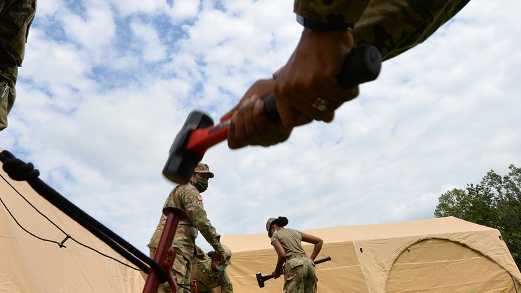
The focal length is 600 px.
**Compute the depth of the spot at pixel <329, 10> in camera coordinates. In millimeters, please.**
Its depth is about 935 millimeters.

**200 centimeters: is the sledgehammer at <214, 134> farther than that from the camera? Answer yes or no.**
No

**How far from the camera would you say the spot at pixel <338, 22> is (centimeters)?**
Close to 94.2 centimeters.

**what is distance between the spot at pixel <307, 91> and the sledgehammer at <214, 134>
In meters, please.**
Just about 0.193 meters.

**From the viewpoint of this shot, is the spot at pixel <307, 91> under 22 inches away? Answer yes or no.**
No

